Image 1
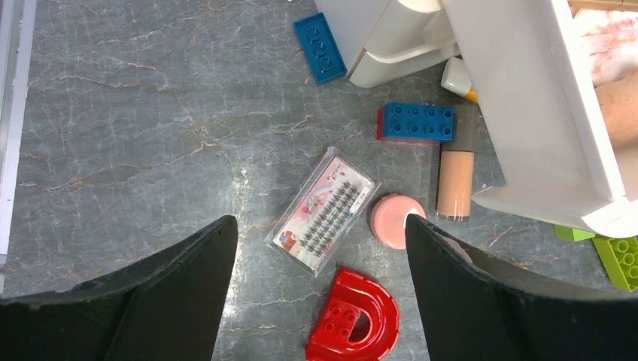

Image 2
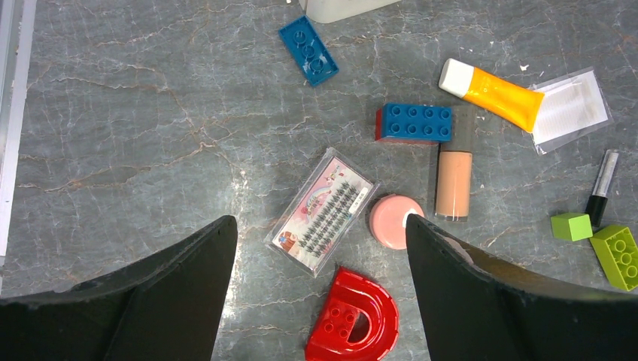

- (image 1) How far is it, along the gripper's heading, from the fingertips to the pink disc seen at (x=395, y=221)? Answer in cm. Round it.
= 9
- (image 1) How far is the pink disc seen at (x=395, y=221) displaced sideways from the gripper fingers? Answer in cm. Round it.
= right by 7
